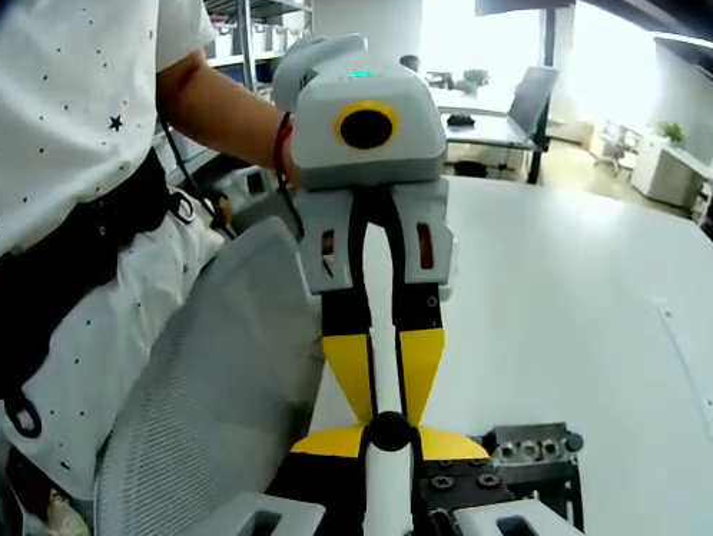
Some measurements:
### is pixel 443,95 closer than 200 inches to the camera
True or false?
True.

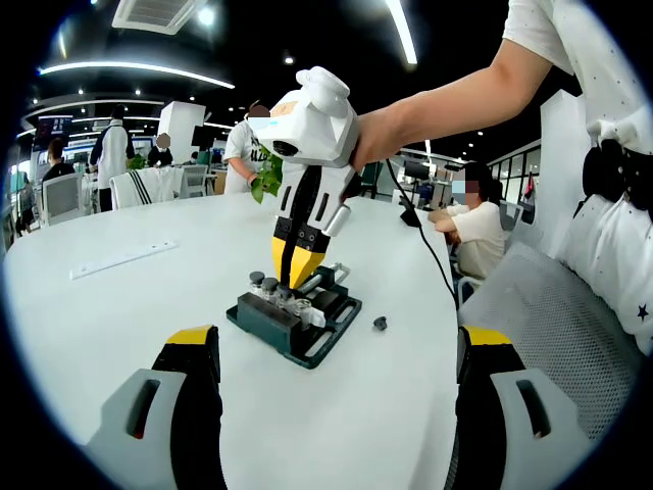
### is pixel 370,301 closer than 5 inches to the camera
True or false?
False.

